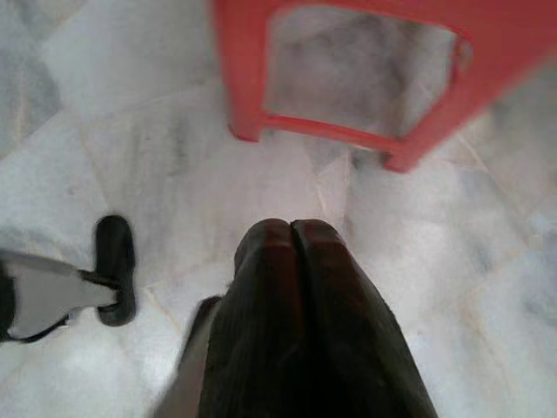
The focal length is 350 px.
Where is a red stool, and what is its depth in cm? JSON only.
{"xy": [511, 34], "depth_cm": 25.0}
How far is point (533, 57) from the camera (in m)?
0.270
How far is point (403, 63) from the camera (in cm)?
65.3
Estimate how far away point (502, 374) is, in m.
0.642
